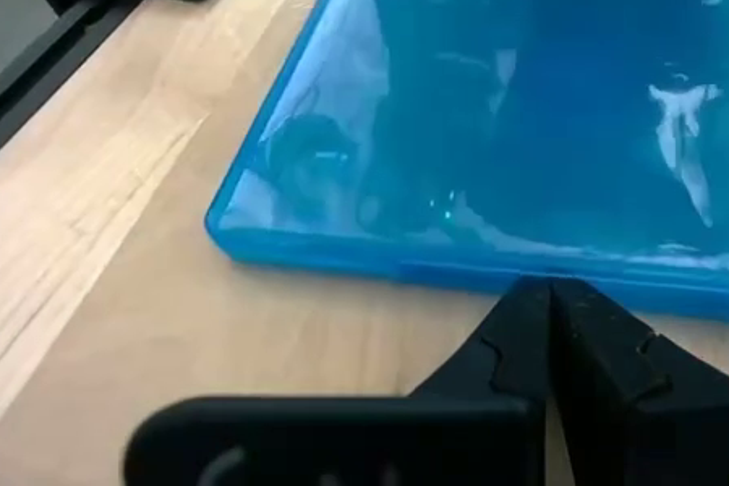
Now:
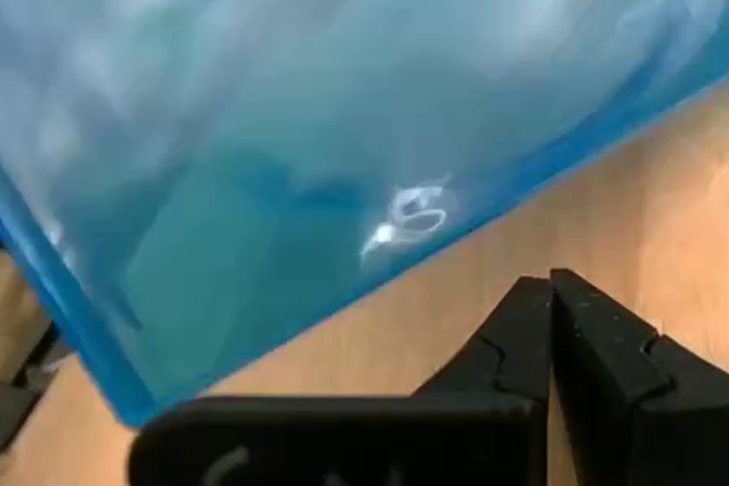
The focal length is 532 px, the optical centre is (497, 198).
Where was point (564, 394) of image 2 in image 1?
on the gripper
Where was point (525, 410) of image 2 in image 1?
on the gripper
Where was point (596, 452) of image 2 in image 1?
on the gripper
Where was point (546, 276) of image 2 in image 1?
on the gripper
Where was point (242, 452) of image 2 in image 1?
on the gripper
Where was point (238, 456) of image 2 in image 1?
on the gripper
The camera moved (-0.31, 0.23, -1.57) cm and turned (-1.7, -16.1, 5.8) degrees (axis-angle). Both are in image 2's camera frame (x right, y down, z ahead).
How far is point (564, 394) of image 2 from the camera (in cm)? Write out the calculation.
In image 1: it moves with the camera, so can't triangulate
Depth ≈ 9.0 cm
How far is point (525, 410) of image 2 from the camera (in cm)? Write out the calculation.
In image 1: it moves with the camera, so can't triangulate
Depth ≈ 3.6 cm
